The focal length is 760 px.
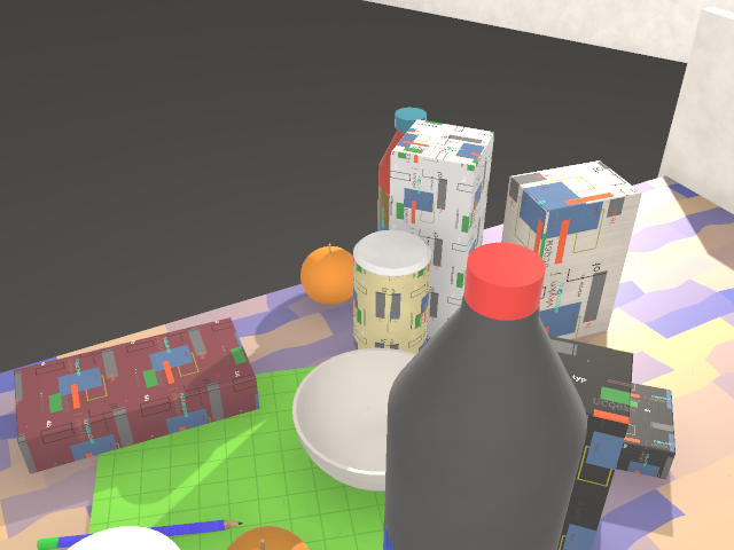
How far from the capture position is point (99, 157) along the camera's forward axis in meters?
2.701

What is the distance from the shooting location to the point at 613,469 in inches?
16.97

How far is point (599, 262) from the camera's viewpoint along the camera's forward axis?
681mm

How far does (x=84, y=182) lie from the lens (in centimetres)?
255.2

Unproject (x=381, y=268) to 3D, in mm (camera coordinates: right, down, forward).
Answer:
(12, -5, 611)

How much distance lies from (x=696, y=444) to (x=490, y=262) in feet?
1.400

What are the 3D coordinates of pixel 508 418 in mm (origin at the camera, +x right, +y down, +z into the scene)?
(56, 57, 298)

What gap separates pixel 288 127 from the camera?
9.548ft

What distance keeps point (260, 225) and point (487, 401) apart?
82.21 inches

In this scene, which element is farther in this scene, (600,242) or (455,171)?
(600,242)

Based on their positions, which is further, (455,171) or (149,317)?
(149,317)

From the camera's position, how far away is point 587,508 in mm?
456

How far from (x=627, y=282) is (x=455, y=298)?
23.0 cm

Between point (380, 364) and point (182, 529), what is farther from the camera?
point (380, 364)

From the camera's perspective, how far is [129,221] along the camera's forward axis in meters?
2.353

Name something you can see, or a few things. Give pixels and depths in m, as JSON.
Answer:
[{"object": "bottle", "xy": [484, 421], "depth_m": 0.298}, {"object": "box", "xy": [131, 393], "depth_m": 0.611}, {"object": "can", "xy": [391, 291], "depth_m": 0.618}]

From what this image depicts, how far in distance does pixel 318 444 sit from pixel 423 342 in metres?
0.140

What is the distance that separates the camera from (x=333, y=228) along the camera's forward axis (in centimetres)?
232.7
